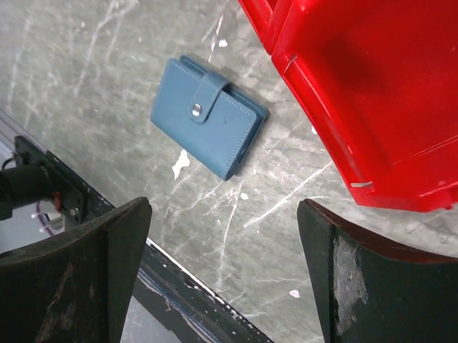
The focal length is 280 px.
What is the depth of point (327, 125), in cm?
17.8
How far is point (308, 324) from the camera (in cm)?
27.3
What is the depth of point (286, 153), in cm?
24.2
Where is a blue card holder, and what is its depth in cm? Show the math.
Location: (215, 121)
Edges: (161, 81), (249, 147)
Apparent span = √((249 - 161)² + (147 - 81)²) = 110 px
True span ≈ 10.6 cm
Depth = focal length × true span / apparent span = 280 × 10.6 / 110 = 27.0 cm
